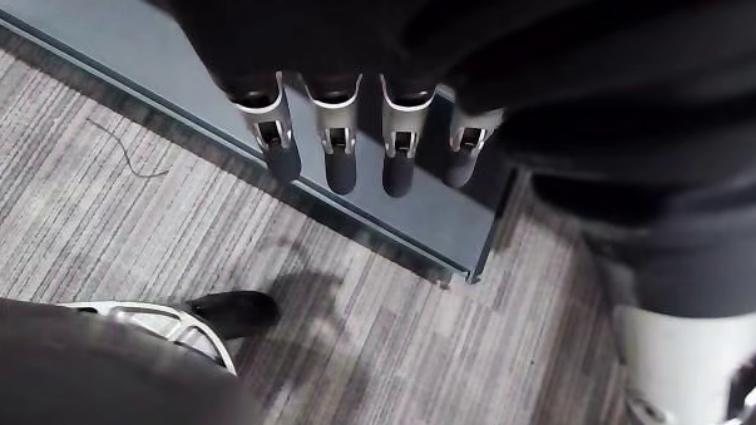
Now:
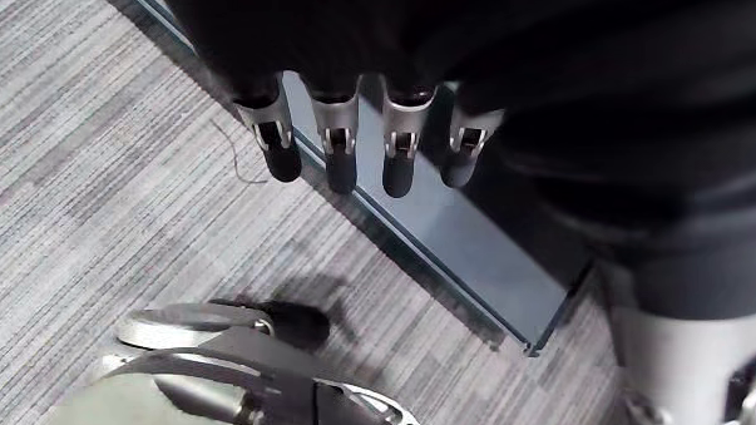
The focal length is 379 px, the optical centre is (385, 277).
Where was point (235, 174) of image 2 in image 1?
[130, 172]
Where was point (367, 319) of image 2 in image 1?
[313, 288]
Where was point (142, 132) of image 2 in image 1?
[15, 149]
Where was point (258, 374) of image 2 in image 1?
moved
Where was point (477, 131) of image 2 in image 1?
on the gripper
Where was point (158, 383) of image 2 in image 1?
moved
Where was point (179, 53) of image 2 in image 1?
[34, 54]
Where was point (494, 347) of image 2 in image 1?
[444, 286]
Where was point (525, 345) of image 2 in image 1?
[466, 273]
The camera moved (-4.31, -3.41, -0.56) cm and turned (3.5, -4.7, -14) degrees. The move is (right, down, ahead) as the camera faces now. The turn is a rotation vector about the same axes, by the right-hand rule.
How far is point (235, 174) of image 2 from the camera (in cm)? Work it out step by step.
Same point in image 1: (130, 172)
Lens distortion: small
Without the rotation = (130, 172) rotated by (-3.5, 4.7, 14) degrees = (204, 150)
Disparity in x = 204 - 235 = -31 px
Pixels from centre = 204 - 385 = -181 px
Depth = (focal length * move right - pixels from centre * move ahead) / disparity = (379 * (-4.31) - (-181) * (-0.56)) / (-31) = (-1633.49 - 101.36) / (-31) = -1734.85 / (-31) = 56.0 cm
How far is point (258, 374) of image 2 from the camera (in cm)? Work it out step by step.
Same point in image 1: it moved, so can't triangulate
Estimated depth ≈ 17.1 cm
